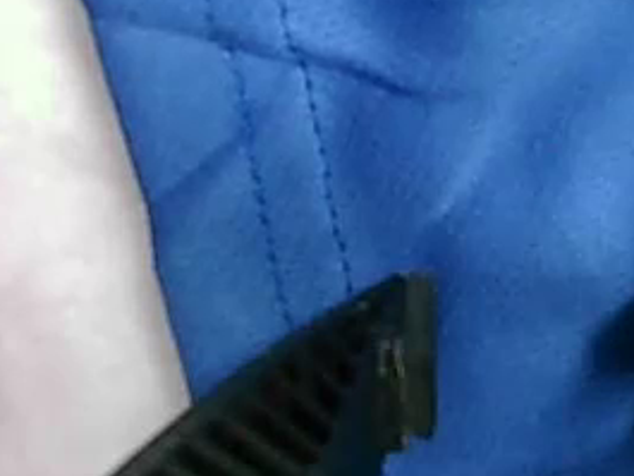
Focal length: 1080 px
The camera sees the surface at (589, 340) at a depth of 0.12m.
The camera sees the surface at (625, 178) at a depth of 0.11m.
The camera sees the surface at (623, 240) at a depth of 0.12m.
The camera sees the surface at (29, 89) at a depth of 0.13m.
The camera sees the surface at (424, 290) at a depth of 0.12m.
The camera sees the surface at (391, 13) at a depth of 0.11m.
